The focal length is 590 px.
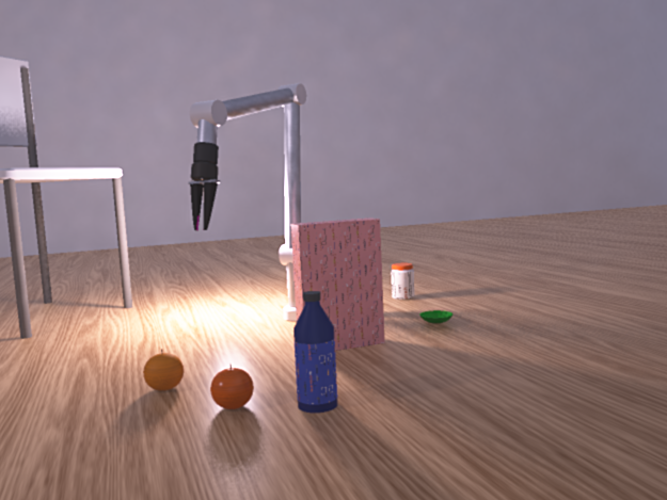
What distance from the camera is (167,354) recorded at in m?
1.142

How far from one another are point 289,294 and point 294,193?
0.932 ft

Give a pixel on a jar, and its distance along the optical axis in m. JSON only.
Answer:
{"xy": [402, 281], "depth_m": 1.856}

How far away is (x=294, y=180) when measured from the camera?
64.52 inches

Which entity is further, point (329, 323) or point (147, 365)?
point (147, 365)

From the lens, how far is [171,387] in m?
1.130

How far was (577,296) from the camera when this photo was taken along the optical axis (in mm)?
1794

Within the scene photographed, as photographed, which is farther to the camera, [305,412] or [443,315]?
[443,315]

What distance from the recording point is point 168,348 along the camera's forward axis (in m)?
1.446

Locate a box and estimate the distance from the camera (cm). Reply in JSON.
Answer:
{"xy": [343, 276], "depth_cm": 134.1}

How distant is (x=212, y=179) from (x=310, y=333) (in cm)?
49.1

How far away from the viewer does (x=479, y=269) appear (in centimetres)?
240.1

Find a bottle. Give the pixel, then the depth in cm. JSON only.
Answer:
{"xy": [315, 357], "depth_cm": 98.4}

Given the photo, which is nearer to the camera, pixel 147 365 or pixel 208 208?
pixel 147 365

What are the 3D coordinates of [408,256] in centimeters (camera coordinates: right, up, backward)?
(36.4, -3.1, -289.2)

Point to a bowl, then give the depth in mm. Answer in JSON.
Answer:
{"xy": [435, 316], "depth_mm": 1604}

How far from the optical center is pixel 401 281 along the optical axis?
73.09 inches

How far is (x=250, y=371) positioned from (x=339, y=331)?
23.2 cm

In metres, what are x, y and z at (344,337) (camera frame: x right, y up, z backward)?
(0.024, -0.200, -1.356)

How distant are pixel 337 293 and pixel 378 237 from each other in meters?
0.160

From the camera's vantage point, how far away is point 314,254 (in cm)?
131.3
